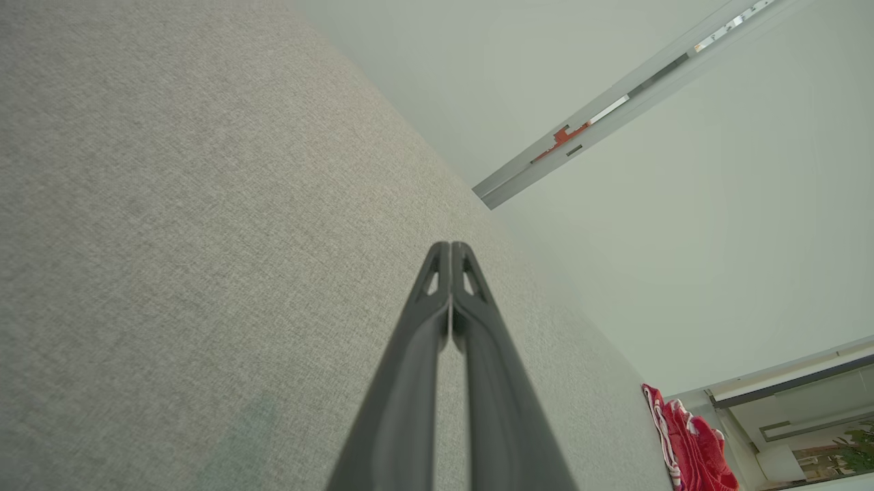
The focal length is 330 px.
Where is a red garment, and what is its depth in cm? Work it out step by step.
Location: (693, 442)
Edges: (662, 446), (715, 429)
Apparent size = sqrt((715 - 662)^2 + (446 - 429)^2) = 56 px
Actual size: about 8.3 cm
Distance = focal length * actual size / apparent size = 330 * 8.3 / 56 = 48.9 cm
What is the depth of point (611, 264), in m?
0.860
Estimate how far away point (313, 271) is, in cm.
20.7
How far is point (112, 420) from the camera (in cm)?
12.0
